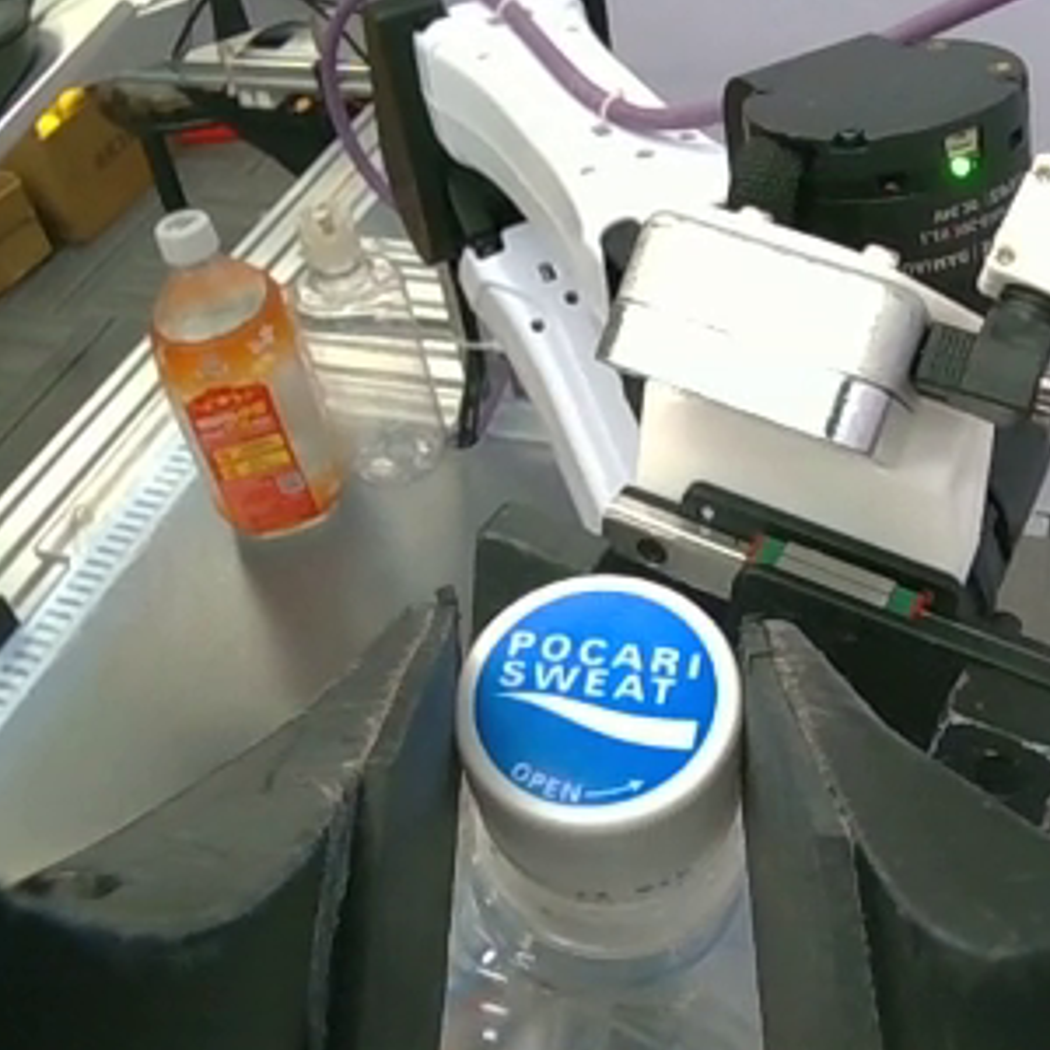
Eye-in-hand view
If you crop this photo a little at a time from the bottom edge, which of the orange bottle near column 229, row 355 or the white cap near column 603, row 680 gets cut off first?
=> the white cap
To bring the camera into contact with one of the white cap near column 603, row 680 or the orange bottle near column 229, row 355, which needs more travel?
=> the orange bottle
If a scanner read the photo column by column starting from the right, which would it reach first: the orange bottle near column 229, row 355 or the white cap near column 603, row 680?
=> the white cap
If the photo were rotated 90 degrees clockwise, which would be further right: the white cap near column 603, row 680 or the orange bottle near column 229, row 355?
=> the orange bottle
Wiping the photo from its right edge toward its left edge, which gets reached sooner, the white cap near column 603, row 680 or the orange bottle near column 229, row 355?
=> the white cap
